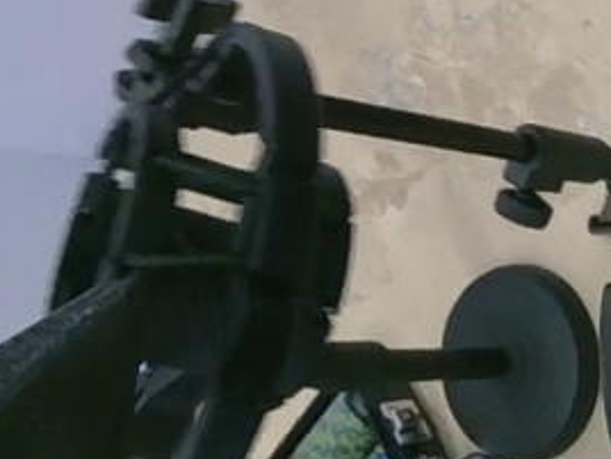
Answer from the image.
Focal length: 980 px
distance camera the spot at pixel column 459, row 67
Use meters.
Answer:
About 0.615 m from the camera.
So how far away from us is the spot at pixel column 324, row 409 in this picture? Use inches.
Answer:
The spot at pixel column 324, row 409 sits about 25.3 in away.
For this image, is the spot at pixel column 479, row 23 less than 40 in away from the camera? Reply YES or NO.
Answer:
YES
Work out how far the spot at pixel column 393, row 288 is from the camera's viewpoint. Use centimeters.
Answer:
The camera is 65.4 cm from the spot at pixel column 393, row 288.
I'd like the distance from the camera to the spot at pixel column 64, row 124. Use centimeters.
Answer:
Roughly 100.3 cm.
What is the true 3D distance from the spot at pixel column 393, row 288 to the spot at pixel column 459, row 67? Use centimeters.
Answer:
Roughly 15.3 cm.
